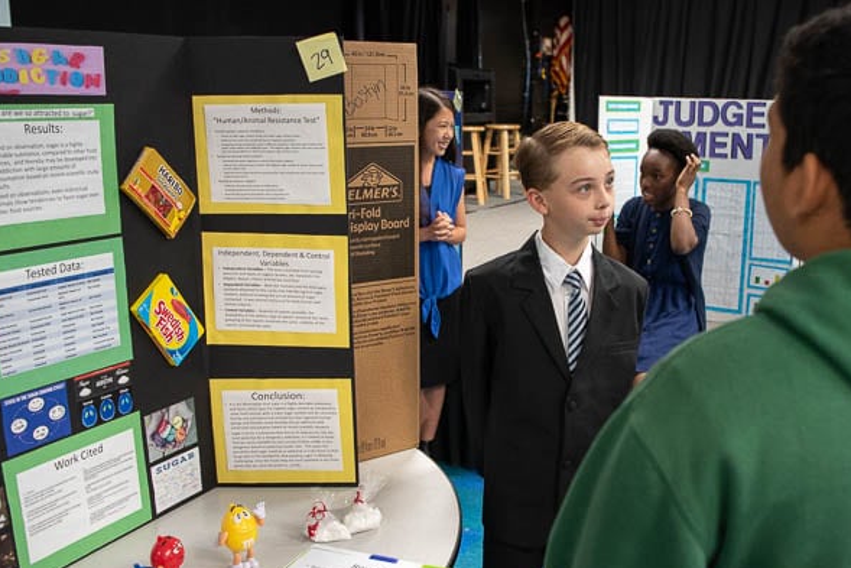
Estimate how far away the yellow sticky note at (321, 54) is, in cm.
130.1
